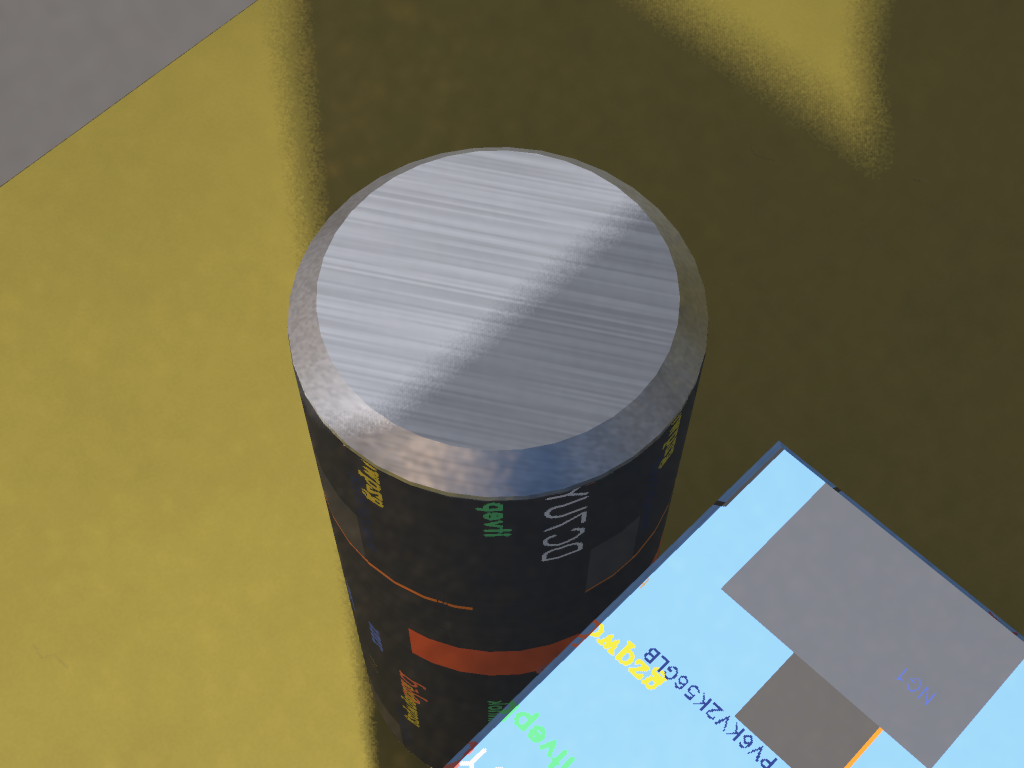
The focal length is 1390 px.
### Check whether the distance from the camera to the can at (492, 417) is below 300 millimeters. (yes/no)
Yes.

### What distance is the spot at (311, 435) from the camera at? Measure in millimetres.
Approximately 185 millimeters.

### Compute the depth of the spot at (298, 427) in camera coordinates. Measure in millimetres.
The spot at (298, 427) sits about 316 millimeters away.

